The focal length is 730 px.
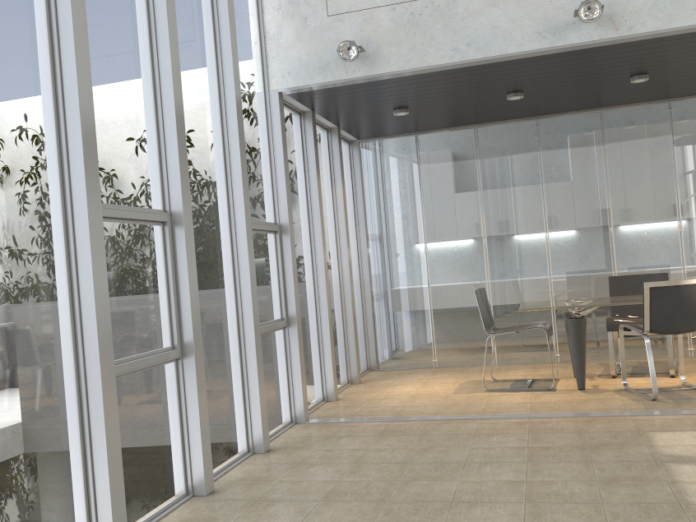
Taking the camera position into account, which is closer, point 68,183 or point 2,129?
point 2,129

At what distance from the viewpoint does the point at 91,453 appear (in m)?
3.22

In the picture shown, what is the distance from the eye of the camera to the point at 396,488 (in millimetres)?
3963

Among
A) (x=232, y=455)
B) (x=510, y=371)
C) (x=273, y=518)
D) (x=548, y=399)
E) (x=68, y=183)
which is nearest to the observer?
(x=68, y=183)

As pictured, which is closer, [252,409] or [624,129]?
[252,409]

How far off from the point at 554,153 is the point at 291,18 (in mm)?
3531

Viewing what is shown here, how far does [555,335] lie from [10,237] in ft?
20.8

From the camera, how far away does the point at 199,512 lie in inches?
150

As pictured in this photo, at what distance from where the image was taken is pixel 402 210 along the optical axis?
8.42m

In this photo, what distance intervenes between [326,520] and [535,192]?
5.38 metres

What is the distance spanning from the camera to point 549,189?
8006 millimetres

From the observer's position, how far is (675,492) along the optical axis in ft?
11.7

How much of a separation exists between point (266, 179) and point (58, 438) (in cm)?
310

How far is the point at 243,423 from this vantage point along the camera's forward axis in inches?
195

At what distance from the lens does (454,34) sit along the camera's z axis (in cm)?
553

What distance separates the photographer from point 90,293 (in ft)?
10.6

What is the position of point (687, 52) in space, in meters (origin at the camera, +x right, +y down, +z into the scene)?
(2.67, -1.65, 5.83)

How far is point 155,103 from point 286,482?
7.58 ft

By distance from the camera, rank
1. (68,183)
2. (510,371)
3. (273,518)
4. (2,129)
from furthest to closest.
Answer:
(510,371) > (273,518) > (68,183) > (2,129)

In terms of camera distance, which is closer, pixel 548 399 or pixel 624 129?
pixel 548 399

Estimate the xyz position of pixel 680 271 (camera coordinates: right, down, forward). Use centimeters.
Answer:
(346, 11, 769)

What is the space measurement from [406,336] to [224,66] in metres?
4.35

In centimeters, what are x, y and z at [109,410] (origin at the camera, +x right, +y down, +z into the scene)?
(-107, 67, 324)
